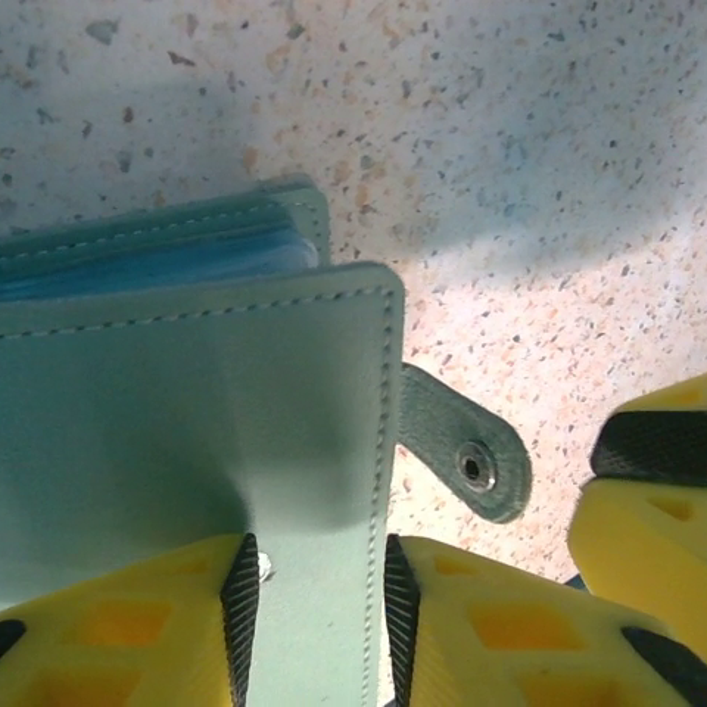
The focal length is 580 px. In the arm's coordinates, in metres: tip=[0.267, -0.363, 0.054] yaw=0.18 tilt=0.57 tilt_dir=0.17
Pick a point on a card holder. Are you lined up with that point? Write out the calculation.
Card holder: at (72, 438)
Where the gripper would land: (304, 542)
Gap right in the image ≈ -0.030 m
Gap up in the image ≈ 0.027 m
Image right, in the arm's axes = (cos(yaw), sin(yaw)) = (cos(0.18), sin(0.18)) = (0.984, 0.179)
Image up, in the arm's axes = (-sin(yaw), cos(yaw)) = (-0.179, 0.984)
Move = gap right × image right + gap up × image up = -0.030 × (0.984, 0.179) + 0.027 × (-0.179, 0.984) = (-0.034, 0.021) m
Goal = tip + move = (0.267, -0.363) + (-0.034, 0.021) = (0.233, -0.342) m
Length of the move = √((-0.034)² + 0.021²) = 0.040 m
Lined up (within 0.02 m)? 0.040 ≥ 0.02, so no
